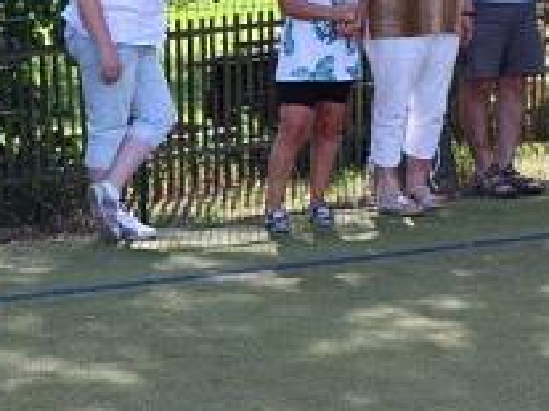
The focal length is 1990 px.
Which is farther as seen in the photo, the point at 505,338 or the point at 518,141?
the point at 518,141

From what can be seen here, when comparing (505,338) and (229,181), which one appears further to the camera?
(229,181)

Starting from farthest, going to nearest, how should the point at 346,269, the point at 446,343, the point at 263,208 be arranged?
the point at 263,208 > the point at 346,269 > the point at 446,343

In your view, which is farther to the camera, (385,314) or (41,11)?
(41,11)

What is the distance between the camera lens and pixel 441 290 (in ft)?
26.6

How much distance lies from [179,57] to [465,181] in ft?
5.99

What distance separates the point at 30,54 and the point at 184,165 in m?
1.08

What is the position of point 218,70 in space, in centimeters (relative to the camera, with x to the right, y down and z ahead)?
(-30, -72, 1056)

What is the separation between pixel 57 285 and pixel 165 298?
55cm

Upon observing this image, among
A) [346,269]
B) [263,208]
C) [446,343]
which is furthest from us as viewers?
[263,208]

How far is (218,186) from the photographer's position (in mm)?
10507

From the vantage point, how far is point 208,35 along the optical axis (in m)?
10.4

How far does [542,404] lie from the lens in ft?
20.8

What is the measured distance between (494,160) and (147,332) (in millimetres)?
3750

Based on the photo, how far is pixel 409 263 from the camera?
8.69 meters

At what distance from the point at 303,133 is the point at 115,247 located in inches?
41.0

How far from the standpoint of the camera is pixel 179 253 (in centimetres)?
904

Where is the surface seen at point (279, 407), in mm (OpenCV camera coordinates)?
(17, 639, 6313)

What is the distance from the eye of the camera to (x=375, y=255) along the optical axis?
29.1 ft

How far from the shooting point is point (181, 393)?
21.3 feet

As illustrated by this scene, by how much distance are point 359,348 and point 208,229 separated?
2.88 meters

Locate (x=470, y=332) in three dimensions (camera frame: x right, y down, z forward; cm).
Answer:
(71, 47, 736)

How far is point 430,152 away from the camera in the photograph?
32.6ft
